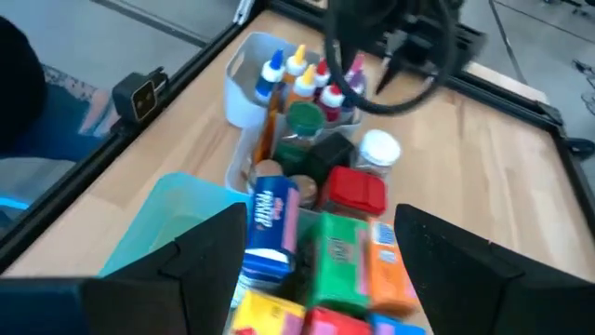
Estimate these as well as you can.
Output the position of the green-lidded jar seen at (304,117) minus the position of the fingertips, along camera axes x right, y down, z forward, in cm. (-0.2, -7.1, 22.5)
What would the camera-frame (x right, y down, z forward) coordinates of the yellow-tipped bottle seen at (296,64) be, in cm, if you shifted the origin to the gripper's fingertips? (-1.1, -15.3, 29.5)
